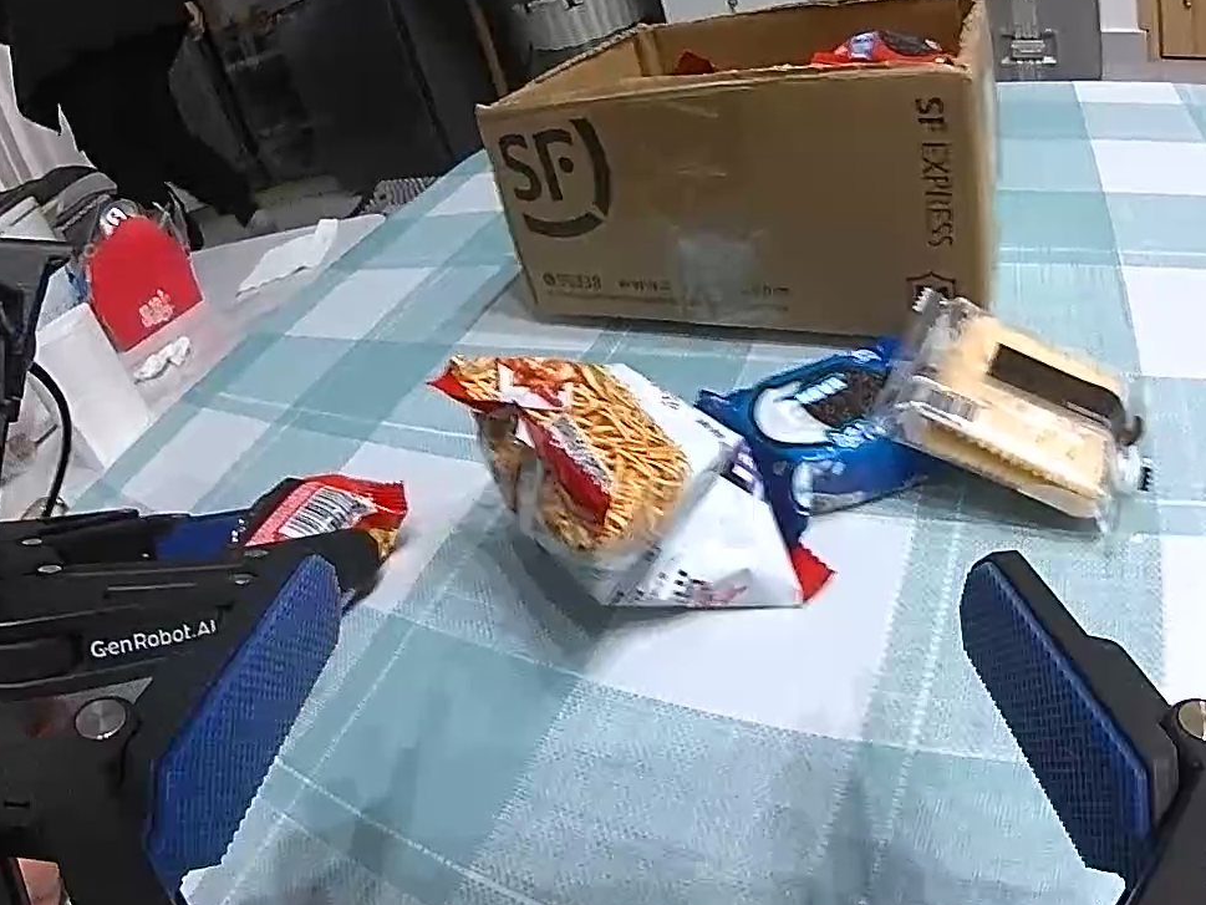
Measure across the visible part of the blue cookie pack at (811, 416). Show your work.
Physical span ≈ 4.4 cm
Endpoints: (795, 367), (841, 507)
Span in pixels = √((841 - 795)² + (507 - 367)²) = 147 px
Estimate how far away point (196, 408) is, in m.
0.391
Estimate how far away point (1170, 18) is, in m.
1.652
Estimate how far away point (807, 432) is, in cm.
20.6
